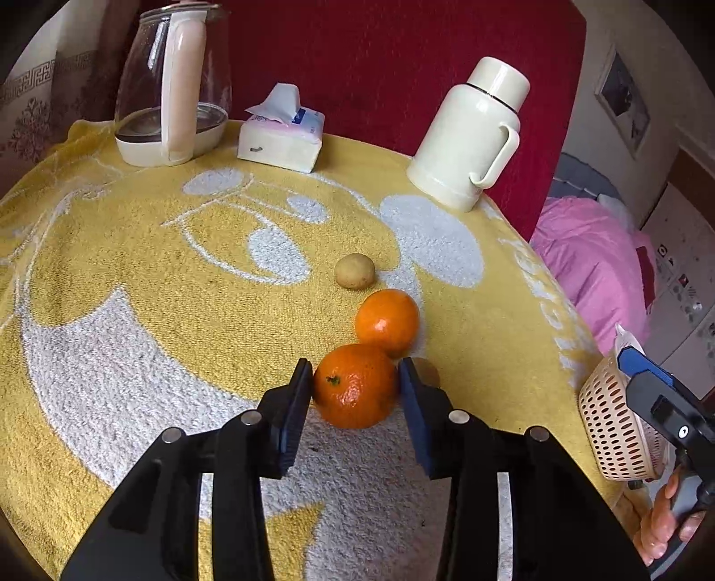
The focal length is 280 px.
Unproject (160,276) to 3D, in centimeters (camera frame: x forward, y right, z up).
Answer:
(14.4, -12.4, 1.2)

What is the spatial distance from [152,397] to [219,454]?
0.08 meters

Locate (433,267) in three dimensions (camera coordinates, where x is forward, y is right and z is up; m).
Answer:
(0.249, 0.074, 0.025)

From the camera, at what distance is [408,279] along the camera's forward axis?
22.5 centimetres

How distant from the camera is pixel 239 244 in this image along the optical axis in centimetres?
18.4

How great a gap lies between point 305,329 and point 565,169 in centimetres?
174.7

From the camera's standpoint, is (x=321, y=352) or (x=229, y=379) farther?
(x=321, y=352)

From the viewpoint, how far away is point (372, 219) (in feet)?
0.85

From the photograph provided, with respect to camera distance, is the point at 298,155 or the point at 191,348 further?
the point at 298,155

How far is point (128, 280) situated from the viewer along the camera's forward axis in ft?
0.43

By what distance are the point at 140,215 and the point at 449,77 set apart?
0.95 metres

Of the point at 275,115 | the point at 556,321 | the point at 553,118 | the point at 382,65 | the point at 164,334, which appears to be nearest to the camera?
the point at 164,334

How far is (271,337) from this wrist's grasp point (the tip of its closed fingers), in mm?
52

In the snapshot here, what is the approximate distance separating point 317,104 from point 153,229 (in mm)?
703

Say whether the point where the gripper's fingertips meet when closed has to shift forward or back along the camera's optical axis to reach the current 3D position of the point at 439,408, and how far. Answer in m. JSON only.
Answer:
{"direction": "back", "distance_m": 0.047}

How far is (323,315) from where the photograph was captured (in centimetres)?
17.3

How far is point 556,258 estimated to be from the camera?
1038 millimetres

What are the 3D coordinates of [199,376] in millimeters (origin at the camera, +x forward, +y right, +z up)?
(120, -78, -42)

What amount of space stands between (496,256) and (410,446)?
274 millimetres

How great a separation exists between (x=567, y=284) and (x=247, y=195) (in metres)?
1.27

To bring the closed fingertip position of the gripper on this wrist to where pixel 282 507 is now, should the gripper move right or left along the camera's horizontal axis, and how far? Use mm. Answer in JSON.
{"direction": "left", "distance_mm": 32}

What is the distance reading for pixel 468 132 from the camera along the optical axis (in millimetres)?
301

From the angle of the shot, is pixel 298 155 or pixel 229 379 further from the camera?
pixel 298 155

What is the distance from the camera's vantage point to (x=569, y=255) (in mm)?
970

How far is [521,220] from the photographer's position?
1028 millimetres

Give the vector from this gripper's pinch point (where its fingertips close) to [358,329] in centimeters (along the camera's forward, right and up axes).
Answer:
(2.5, 0.2, 1.5)

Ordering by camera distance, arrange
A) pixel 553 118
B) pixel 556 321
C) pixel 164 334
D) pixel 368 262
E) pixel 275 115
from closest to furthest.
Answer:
pixel 164 334, pixel 368 262, pixel 275 115, pixel 556 321, pixel 553 118
